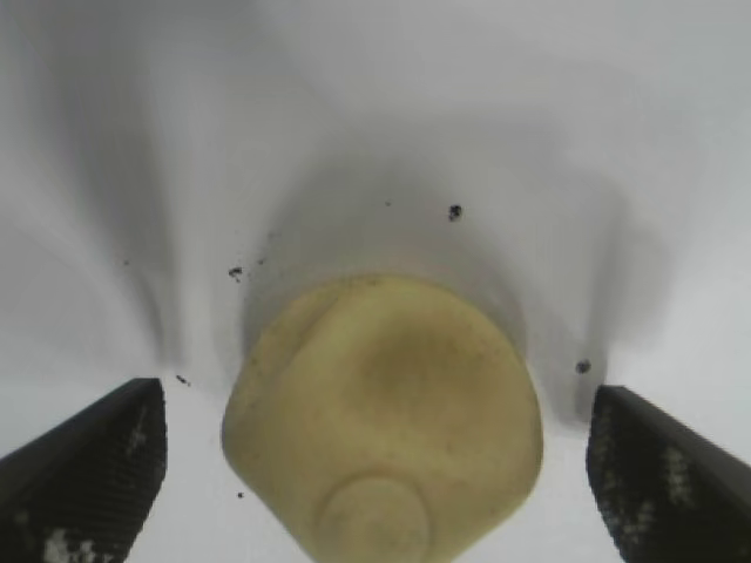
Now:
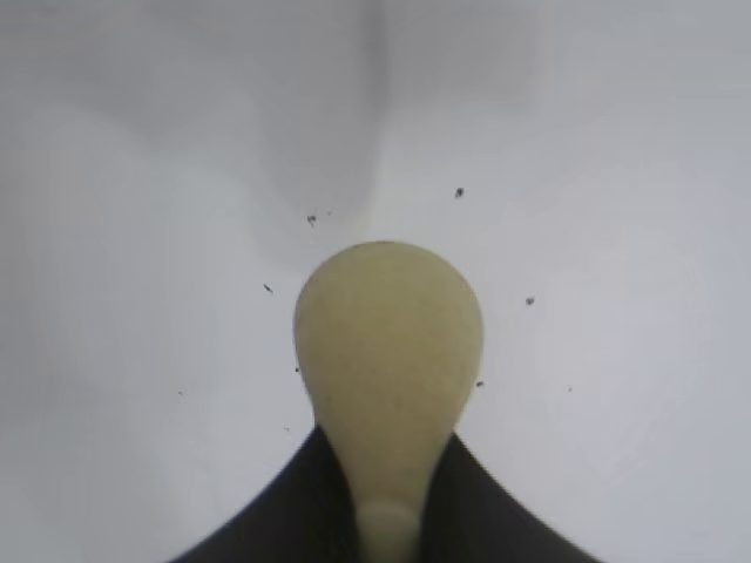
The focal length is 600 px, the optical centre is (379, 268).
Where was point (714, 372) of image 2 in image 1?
out of view
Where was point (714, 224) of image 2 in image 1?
out of view
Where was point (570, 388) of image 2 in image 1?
hidden
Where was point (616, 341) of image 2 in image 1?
[720, 416]
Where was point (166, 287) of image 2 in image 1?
[37, 391]
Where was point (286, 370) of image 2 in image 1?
[228, 496]
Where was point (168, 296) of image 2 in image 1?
[42, 403]
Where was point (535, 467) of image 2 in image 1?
out of view
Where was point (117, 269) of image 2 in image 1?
out of view
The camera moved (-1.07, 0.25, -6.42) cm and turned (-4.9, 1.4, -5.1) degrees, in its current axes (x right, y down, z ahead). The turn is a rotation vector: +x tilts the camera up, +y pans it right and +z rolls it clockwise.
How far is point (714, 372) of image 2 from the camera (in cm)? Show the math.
Match in image 1: out of view, so can't triangulate
Depth by eye ≈ 20.0 cm
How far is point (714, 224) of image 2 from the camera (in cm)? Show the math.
Match in image 1: out of view, so can't triangulate
Depth by eye ≈ 18.1 cm
